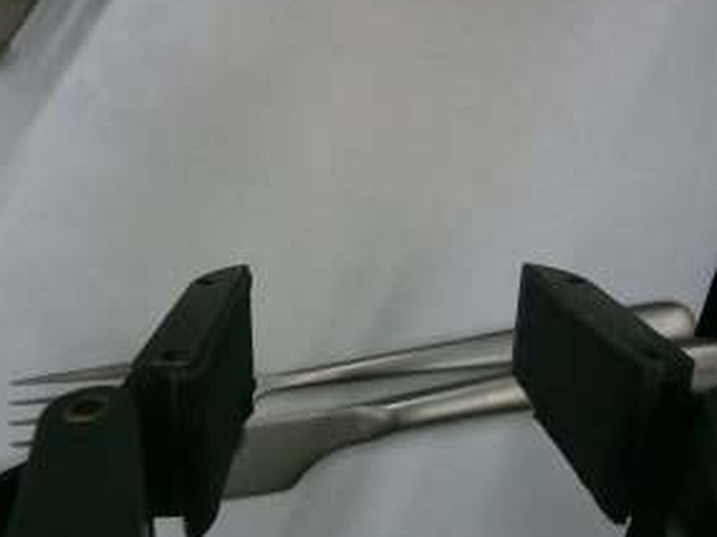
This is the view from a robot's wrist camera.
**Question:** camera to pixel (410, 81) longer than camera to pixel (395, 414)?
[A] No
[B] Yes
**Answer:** [B]

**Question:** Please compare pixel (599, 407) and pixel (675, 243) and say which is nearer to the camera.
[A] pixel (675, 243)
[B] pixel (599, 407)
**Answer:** [B]

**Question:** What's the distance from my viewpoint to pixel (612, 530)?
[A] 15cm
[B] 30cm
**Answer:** [A]

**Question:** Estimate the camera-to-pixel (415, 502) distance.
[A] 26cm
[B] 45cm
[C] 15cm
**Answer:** [C]

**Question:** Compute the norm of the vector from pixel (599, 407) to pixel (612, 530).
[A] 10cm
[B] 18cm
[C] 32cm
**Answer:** [A]

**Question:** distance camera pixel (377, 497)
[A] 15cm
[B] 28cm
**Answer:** [A]

